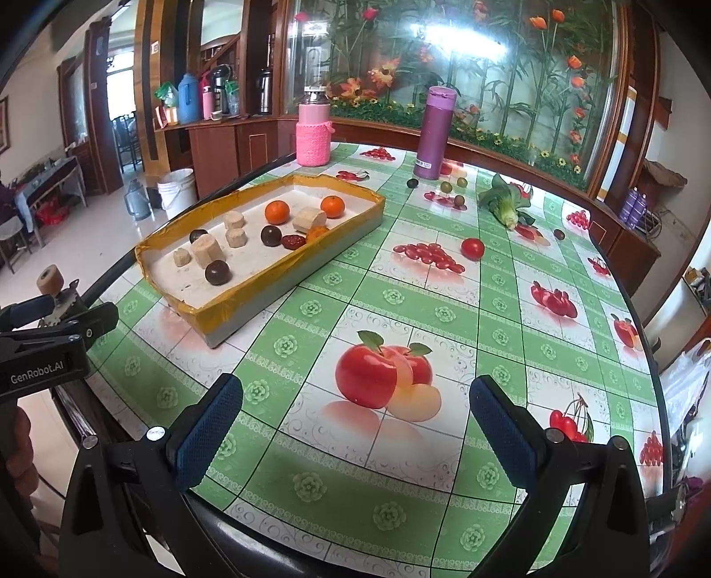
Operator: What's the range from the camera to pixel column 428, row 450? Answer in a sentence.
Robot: The distance between the camera and pixel column 428, row 450 comes out to 0.175 meters.
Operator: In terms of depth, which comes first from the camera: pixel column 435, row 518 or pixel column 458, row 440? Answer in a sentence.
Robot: In this photo, of pixel column 435, row 518 and pixel column 458, row 440, the one closer to the camera is pixel column 435, row 518.
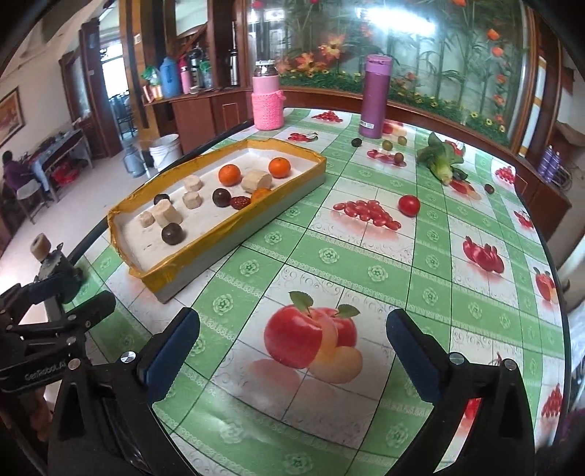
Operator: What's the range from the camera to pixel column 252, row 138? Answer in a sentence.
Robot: The distance between the camera and pixel column 252, row 138 comes out to 0.488 meters.
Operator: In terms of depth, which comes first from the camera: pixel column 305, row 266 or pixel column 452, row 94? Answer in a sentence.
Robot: In this photo, of pixel column 305, row 266 and pixel column 452, row 94, the one closer to the camera is pixel column 305, row 266.
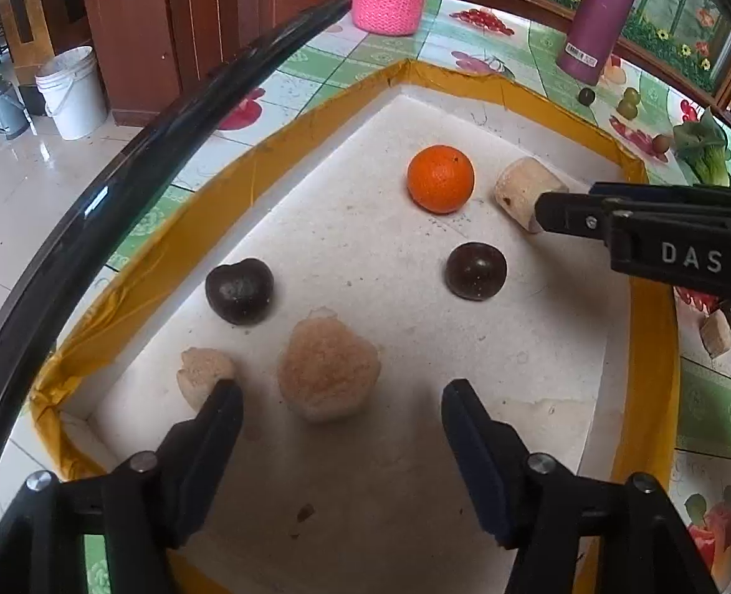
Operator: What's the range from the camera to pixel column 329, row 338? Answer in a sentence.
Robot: The distance between the camera and pixel column 329, row 338 comes out to 0.116 meters.
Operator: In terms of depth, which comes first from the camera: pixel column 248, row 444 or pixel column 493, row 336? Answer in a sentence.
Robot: In this photo, of pixel column 248, row 444 and pixel column 493, row 336, the one closer to the camera is pixel column 248, row 444.
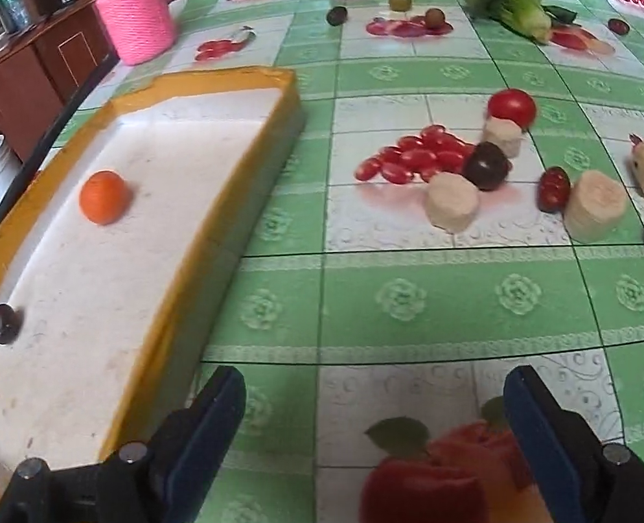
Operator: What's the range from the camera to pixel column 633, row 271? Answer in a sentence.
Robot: The distance between the camera and pixel column 633, row 271 comes out to 0.168 meters.
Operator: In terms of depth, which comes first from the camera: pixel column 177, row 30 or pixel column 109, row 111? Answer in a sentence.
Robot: In this photo, of pixel column 177, row 30 and pixel column 109, row 111, the one closer to the camera is pixel column 109, row 111.
